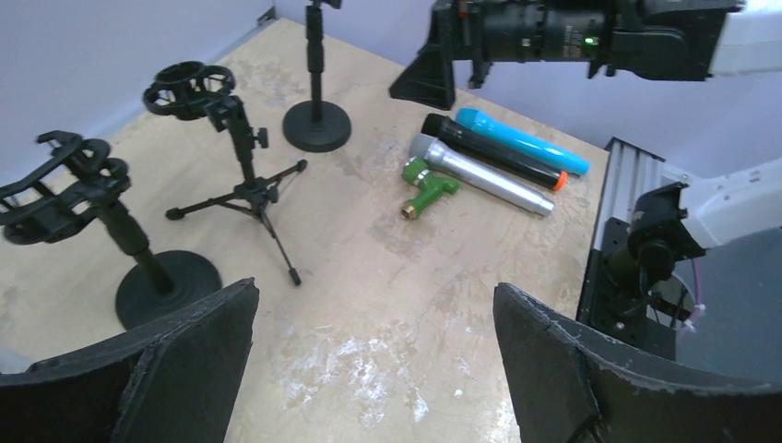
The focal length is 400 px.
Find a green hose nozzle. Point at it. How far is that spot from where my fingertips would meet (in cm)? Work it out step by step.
Where the fingertips would meet: pixel (375, 290), depth ≈ 14.8 cm
Green hose nozzle: pixel (432, 185), depth ≈ 58.1 cm
Forward = object depth - fingertip depth = 58.1 - 14.8 = 43.3 cm
Right of the fingertips ≈ 6.0 cm
Down from the fingertips ≈ -8.2 cm
Distance = √(forward² + right² + down²) = √(43.3² + 6.0² + (-8.2)²) = 44.5 cm
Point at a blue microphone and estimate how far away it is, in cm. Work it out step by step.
Pixel: (561, 159)
Edges: (458, 112), (587, 171)
Span in the image = √((587 - 458)² + (171 - 112)²) = 142 px
Actual span ≈ 23.4 cm
Distance from the camera = focal length × actual span / span in the image = 400 × 23.4 / 142 = 65.9 cm
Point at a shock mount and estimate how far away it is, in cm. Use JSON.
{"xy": [188, 92], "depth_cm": 40.0}
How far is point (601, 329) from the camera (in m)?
0.500
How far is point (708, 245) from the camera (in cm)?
42.3
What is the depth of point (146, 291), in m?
0.437
